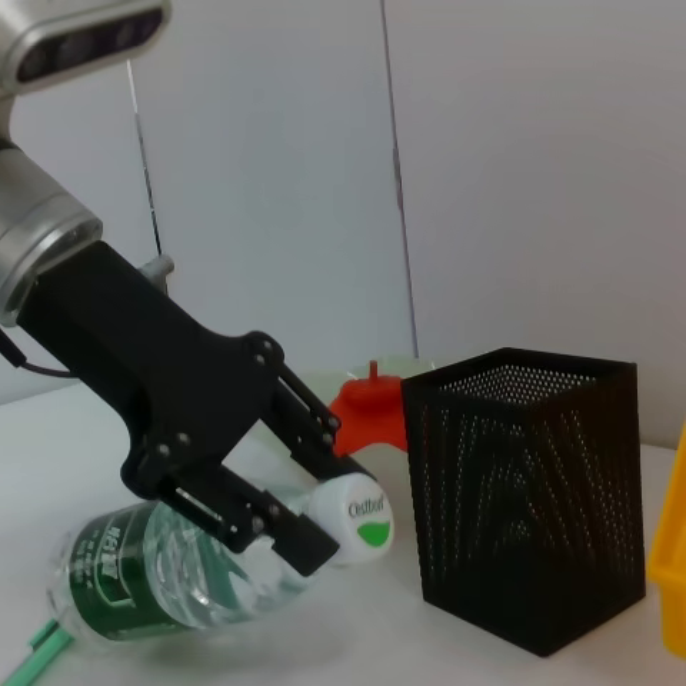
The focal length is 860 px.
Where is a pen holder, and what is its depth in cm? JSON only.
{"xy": [525, 465], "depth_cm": 34.5}
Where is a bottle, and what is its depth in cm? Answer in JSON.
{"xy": [137, 572], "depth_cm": 33.9}
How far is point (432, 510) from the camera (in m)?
0.40
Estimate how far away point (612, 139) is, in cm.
53.4
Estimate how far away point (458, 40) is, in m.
0.61
